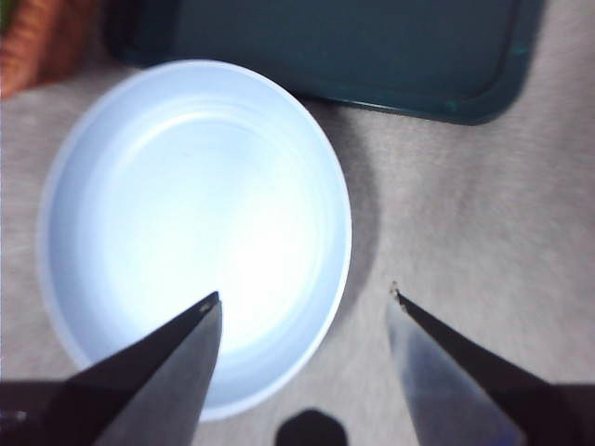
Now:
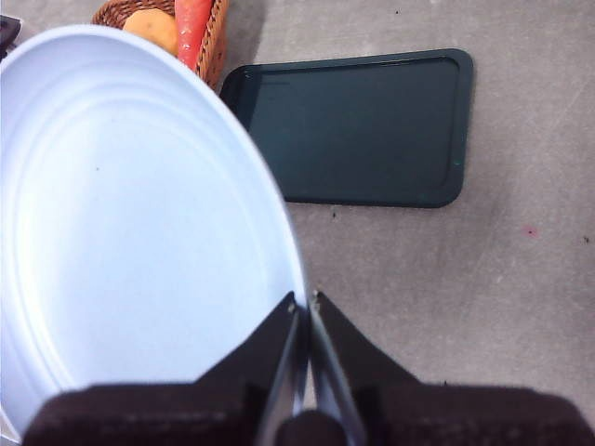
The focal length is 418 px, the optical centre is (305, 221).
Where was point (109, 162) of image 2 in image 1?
out of view
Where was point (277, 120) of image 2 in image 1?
out of view
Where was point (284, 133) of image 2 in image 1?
out of view
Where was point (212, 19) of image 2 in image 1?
out of view
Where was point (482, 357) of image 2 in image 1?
hidden
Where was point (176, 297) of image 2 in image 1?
out of view
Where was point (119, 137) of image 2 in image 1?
out of view
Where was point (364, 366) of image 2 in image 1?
on the gripper
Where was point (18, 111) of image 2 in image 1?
out of view
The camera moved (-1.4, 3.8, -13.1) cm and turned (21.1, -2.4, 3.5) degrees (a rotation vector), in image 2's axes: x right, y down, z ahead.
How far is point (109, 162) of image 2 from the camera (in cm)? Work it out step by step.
Match in image 1: out of view, so can't triangulate
Estimated depth: about 17.1 cm
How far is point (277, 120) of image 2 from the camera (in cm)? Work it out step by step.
Match in image 1: out of view, so can't triangulate
Estimated depth: about 44.7 cm
